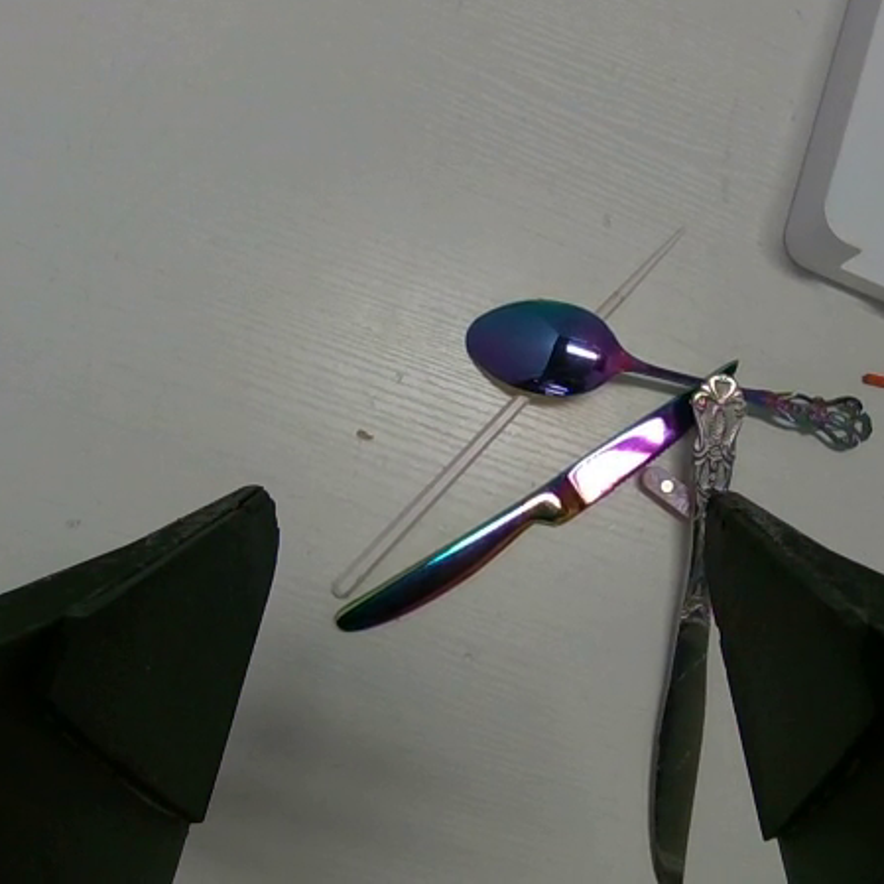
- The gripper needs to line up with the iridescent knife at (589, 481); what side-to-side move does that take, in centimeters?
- Right 3.8 centimeters
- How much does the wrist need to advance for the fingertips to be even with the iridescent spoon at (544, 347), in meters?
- 0.159 meters
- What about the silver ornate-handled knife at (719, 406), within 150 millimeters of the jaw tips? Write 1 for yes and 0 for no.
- 0
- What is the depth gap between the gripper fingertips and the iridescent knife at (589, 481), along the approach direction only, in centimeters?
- 11.8 centimeters
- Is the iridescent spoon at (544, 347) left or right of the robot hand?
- Right
